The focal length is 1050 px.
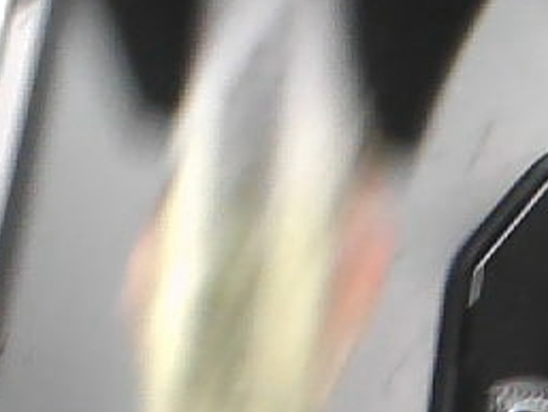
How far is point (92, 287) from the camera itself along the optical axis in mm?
1052

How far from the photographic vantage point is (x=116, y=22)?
0.087 m

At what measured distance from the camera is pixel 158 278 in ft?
0.310

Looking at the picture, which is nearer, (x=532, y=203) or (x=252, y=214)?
(x=252, y=214)

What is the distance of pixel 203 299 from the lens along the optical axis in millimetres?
92

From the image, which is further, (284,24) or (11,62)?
(11,62)

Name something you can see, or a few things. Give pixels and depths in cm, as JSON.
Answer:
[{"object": "blurred marker", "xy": [237, 304], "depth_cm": 9.3}]

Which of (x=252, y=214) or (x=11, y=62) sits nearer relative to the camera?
(x=252, y=214)

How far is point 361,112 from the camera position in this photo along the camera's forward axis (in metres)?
0.088

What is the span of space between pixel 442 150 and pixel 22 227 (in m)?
0.429

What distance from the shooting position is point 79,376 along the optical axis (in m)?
1.034

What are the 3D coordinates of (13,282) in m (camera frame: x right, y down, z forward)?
(-0.266, 0.079, 1.053)

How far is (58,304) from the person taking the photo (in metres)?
1.048

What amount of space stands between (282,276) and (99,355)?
0.972 meters

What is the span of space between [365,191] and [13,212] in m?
1.009

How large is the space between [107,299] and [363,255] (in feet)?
3.146

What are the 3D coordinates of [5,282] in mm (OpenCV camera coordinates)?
(-275, 79, 1053)

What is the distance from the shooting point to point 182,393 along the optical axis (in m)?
0.096
